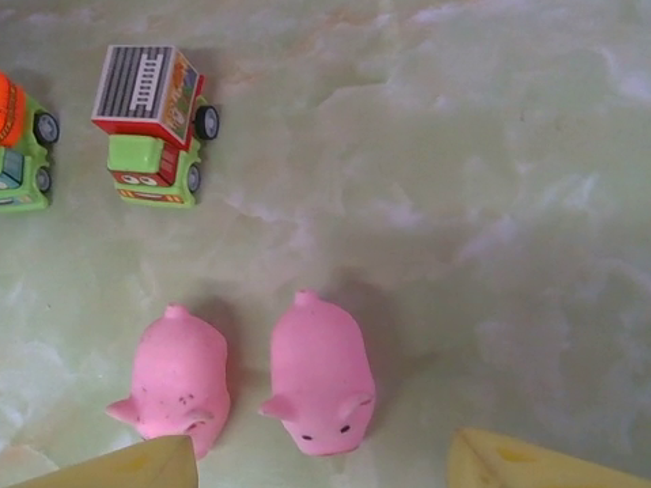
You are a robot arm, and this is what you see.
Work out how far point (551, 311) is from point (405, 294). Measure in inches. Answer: roughly 1.8 in
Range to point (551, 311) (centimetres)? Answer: roughly 16.8 cm
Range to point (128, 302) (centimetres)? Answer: roughly 19.8 cm
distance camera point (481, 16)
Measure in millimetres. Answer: roughly 196 mm
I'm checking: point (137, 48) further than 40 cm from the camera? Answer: no
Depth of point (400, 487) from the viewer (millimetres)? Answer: roughly 165 mm
